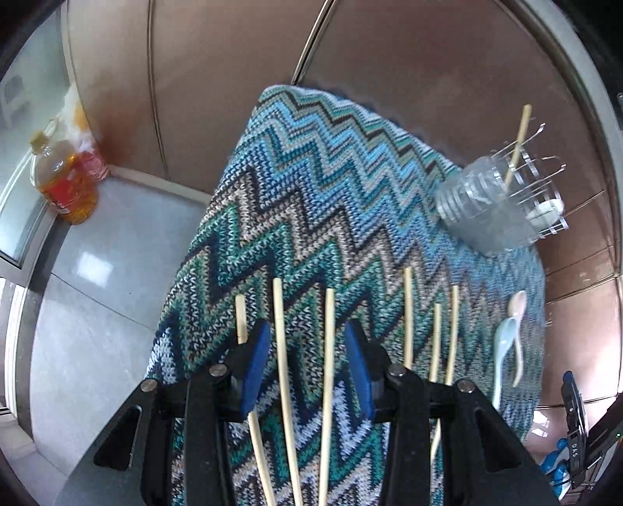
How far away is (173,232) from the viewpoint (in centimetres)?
59.1

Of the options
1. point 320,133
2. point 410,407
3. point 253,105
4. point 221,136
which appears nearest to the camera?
point 410,407

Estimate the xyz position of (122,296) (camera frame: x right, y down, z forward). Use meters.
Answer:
(-0.499, 0.090, 0.493)

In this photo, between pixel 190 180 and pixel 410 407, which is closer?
pixel 410 407

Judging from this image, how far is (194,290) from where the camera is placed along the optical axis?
13.8cm

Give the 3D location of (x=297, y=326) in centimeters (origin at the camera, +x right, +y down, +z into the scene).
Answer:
(-0.7, 4.4, 15.8)

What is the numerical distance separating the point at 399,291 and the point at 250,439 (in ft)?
0.539

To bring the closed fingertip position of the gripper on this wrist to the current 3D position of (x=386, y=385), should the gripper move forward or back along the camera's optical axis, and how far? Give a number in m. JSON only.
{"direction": "back", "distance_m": 0.057}

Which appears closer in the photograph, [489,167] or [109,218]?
[489,167]

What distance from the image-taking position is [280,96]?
0.718 feet

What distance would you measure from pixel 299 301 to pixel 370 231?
89 millimetres

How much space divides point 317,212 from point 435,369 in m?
0.176

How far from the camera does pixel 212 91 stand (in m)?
0.286

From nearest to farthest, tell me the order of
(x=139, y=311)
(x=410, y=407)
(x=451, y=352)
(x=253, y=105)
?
(x=410, y=407)
(x=451, y=352)
(x=253, y=105)
(x=139, y=311)

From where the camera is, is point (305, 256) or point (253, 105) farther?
point (253, 105)

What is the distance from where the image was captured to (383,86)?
0.781ft

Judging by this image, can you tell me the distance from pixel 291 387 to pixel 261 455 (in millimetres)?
56

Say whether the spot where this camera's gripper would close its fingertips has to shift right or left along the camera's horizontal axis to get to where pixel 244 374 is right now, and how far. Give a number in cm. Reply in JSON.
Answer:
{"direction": "left", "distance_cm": 2.3}

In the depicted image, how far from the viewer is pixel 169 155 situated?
442 mm

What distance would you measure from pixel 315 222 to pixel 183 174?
1.578 feet

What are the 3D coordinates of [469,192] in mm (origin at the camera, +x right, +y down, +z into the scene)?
(165, -72, 198)

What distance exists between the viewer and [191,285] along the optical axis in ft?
0.453

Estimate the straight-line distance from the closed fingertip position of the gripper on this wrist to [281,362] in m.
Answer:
0.037

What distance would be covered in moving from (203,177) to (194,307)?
0.469m

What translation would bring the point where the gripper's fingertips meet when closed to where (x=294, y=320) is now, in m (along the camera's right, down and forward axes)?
(-0.009, 0.005, 0.028)

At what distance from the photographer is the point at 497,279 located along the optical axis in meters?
0.259

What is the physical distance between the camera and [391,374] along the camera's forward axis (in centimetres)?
7.5
